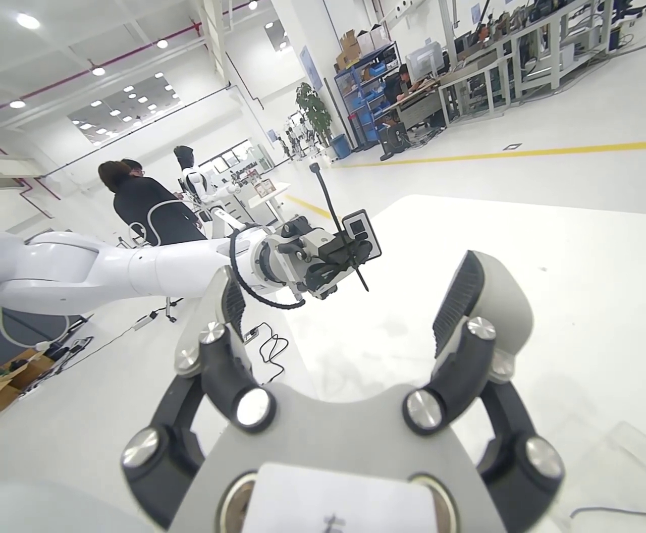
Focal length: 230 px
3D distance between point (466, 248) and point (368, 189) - 2.80 meters.
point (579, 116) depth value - 2.10 meters.
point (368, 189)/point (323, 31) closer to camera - Point (368, 189).
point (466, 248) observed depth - 0.48 meters.
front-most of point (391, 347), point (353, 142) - Point (391, 347).
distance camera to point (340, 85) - 4.47 meters.
